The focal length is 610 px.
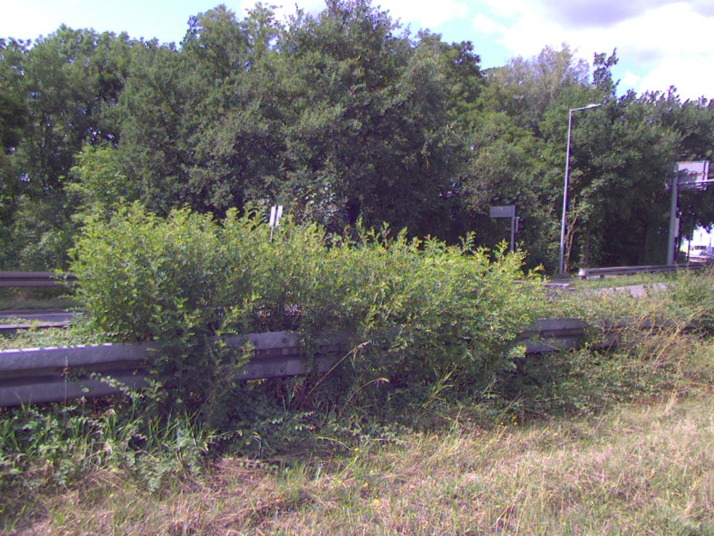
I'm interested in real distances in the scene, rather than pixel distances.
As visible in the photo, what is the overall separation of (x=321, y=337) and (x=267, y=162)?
19229 mm

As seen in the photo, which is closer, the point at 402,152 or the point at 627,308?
the point at 627,308

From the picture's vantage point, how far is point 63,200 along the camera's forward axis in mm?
32344

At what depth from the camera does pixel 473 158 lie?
2938 centimetres

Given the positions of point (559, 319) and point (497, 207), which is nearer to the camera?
point (559, 319)

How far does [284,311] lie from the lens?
14.0 feet

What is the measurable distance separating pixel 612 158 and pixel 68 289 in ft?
115

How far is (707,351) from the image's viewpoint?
261 inches

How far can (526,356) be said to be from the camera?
18.3 feet

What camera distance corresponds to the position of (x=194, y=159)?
27.6 m

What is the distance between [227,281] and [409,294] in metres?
1.46

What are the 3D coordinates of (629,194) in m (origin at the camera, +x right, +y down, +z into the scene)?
(16.64, -4.42, 40.13)

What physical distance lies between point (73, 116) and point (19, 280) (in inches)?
1116

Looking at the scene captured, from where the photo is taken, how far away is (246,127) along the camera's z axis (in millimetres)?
21044

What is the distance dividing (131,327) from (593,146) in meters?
36.9

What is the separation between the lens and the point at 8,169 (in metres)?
30.7

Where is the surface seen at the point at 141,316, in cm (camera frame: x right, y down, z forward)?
(-124, 27, 339)

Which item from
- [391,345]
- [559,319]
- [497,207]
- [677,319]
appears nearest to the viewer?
[391,345]

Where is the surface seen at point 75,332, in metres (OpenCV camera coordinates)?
(-1.76, 0.39, 3.63)

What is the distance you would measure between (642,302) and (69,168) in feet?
98.8

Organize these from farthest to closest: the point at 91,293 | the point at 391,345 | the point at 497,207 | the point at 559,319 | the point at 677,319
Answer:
the point at 497,207
the point at 677,319
the point at 559,319
the point at 391,345
the point at 91,293

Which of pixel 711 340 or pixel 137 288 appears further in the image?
pixel 711 340

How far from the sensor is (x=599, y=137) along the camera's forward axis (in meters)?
35.1
